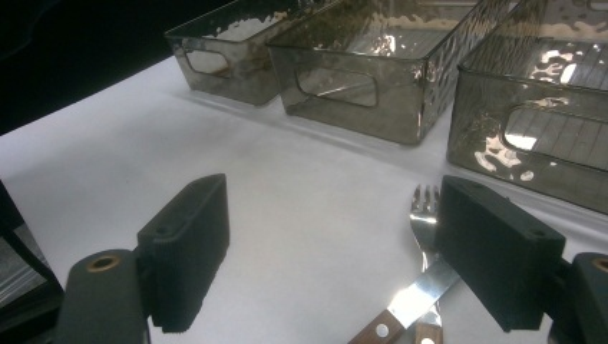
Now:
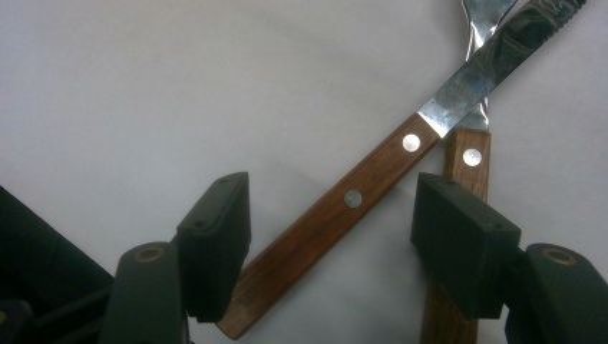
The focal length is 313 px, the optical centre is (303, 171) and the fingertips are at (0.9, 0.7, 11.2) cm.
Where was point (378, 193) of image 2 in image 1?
out of view
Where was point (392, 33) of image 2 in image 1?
[374, 253]
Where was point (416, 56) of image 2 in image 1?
[390, 269]
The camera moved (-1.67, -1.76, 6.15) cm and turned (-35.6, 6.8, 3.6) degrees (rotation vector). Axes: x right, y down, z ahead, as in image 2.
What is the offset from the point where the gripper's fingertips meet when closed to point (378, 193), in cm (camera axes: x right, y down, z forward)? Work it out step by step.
In image 1: out of view, so can't triangulate
Depth by eye ≈ 10.5 cm
Right of the camera = (x - centre x) × depth / focal length = (378 - 303) × 10.5 / 313 = 2.5 cm
Down from the camera = (y - centre y) × depth / focal length = (193 - 171) × 10.5 / 313 = 0.7 cm
Offset = (right, down, depth) - fingertips = (2.5, 0.7, 10.5) - (0.9, 0.7, 11.2) = (1.6, 0.0, -0.7) cm
Between the fingers? yes
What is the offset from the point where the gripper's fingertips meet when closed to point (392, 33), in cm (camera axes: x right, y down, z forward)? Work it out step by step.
In image 1: (374, 253)
Lens distortion: small
With the camera's turn undone = (374, 253) rotated by (35.6, -6.8, -3.6) degrees = (335, 48)
Parallax in x = 335 - 392 = -57 px
Pixels from centre = 335 - 303 = 32 px
Depth = (focal length × move right - pixels from centre × move ahead) / parallax = (313 × (-1.67) - 32 × 6.15) / (-57) = (-522.71 - 196.8) / (-57) = -719.51 / (-57) = 12.6 cm
Right of the camera = (x - centre x) × depth / focal length = (392 - 303) × 12.6 / 313 = 3.6 cm
Down from the camera = (y - centre y) × depth / focal length = (33 - 171) × 12.6 / 313 = -5.6 cm
Offset = (right, down, depth) - fingertips = (3.6, -5.6, 12.6) - (0.9, 0.7, 11.2) = (2.7, -6.3, 1.4) cm
Between the fingers? no
